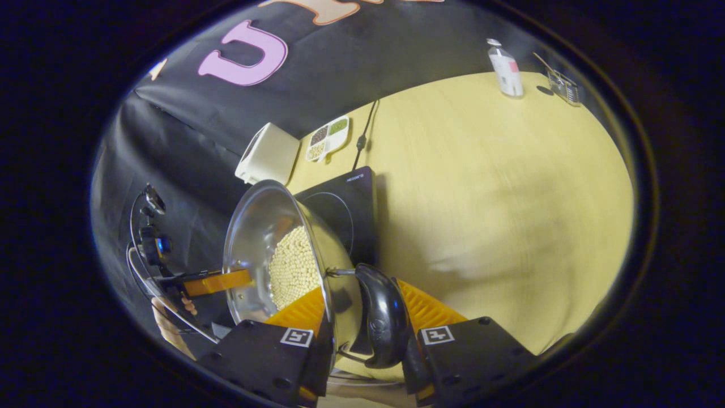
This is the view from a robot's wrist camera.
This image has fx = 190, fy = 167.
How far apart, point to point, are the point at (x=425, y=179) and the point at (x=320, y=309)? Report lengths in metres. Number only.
0.196

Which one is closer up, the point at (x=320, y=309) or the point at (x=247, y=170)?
point at (x=320, y=309)

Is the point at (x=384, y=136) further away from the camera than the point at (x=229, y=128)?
nope

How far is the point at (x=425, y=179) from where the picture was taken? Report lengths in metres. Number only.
0.216

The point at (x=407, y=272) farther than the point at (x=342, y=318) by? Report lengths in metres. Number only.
0.090

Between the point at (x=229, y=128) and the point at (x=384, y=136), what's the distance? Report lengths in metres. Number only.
0.531

